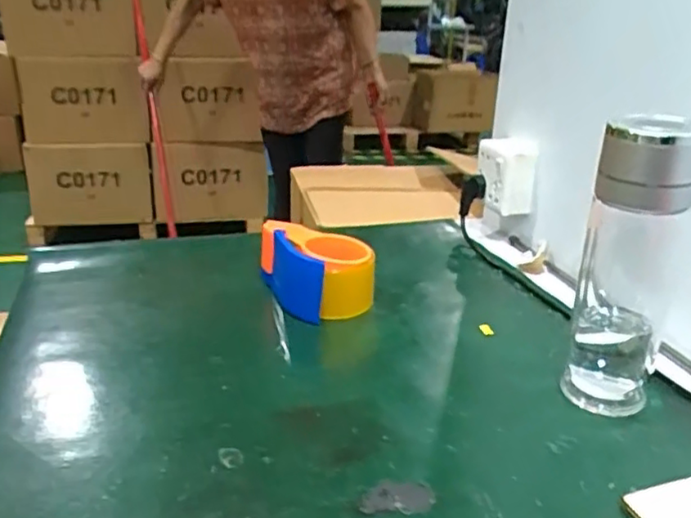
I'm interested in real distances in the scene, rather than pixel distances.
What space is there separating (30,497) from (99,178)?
2.19 meters

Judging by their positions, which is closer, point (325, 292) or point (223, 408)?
point (223, 408)

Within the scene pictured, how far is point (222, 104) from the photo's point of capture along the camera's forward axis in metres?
2.48

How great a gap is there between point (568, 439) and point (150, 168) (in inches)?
86.26

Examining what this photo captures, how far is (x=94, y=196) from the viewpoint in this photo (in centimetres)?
250.3

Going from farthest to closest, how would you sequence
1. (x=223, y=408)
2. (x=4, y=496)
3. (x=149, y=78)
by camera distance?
(x=149, y=78)
(x=223, y=408)
(x=4, y=496)

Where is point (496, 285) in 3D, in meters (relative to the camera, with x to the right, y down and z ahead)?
(0.184, 0.032, 0.790)

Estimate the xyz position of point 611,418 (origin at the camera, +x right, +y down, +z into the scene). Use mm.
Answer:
(226, 136, 555)

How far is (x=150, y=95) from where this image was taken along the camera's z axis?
215.7 cm

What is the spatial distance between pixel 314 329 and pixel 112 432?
0.24 metres

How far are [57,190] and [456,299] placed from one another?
2.15 m

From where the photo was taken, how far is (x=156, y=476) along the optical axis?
1.529ft

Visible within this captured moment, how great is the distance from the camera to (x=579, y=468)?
487 millimetres

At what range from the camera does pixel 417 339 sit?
0.68 m

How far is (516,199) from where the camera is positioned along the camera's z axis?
2.880ft

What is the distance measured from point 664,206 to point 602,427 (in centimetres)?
19.1

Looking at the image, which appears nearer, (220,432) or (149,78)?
(220,432)

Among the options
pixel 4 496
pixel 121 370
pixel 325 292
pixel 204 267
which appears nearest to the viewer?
pixel 4 496

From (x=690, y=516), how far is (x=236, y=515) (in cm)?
30.0

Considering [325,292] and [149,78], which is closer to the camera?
[325,292]

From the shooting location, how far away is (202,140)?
101.87 inches

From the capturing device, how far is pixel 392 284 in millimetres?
783

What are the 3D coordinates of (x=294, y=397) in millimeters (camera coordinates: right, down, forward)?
(-46, 125, 575)
